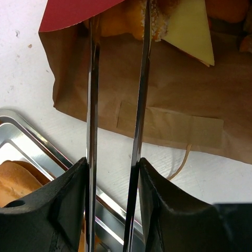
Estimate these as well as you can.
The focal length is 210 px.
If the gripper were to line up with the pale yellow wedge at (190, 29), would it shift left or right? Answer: Right.
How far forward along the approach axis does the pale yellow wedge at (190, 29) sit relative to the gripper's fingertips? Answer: ~20.1 centimeters.
